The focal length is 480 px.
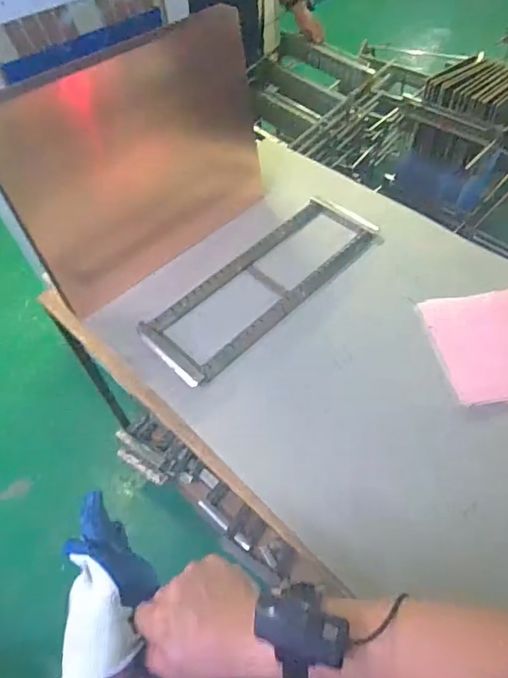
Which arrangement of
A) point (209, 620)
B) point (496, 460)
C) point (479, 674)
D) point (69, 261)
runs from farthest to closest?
point (69, 261) → point (496, 460) → point (209, 620) → point (479, 674)

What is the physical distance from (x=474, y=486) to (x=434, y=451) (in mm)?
75

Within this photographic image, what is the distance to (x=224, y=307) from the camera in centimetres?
93.4

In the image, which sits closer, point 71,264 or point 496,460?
point 496,460

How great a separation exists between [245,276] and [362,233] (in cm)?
28.5

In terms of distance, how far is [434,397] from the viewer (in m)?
0.809

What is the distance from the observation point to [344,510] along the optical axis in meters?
0.823

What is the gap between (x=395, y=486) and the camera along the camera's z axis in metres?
0.800

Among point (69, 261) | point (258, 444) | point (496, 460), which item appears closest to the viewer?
point (496, 460)

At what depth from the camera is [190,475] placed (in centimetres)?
138.0

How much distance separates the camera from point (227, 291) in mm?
958

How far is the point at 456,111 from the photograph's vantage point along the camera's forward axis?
5.336 ft

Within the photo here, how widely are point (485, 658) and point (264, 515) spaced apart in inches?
15.41

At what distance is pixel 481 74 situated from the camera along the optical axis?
60.62 inches

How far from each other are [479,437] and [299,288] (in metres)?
0.403

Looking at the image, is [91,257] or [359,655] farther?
[91,257]

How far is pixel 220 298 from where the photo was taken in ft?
3.115

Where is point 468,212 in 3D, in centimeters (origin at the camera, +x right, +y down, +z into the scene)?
(82.6, -49.2, 180.6)

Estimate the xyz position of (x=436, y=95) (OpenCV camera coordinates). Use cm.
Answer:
(65.7, -88.2, 164.4)

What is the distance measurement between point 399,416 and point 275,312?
0.289m

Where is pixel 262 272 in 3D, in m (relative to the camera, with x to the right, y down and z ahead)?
(0.018, -0.138, 0.968)

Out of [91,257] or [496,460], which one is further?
[91,257]

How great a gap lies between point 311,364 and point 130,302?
1.199 feet
